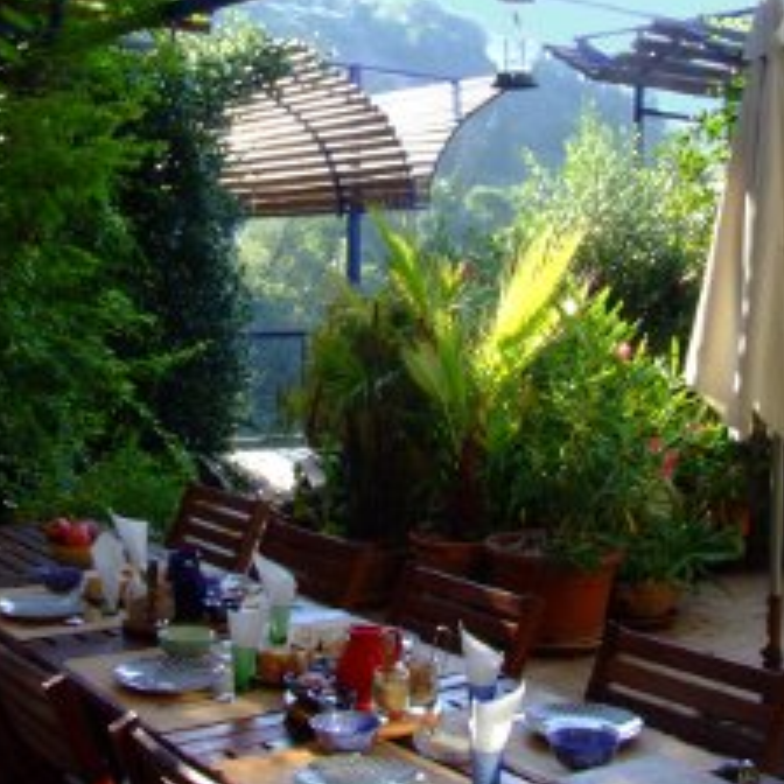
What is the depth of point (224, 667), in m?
2.918
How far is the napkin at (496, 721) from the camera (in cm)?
224.4
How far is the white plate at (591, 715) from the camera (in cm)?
263.9
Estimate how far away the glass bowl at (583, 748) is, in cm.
242.4
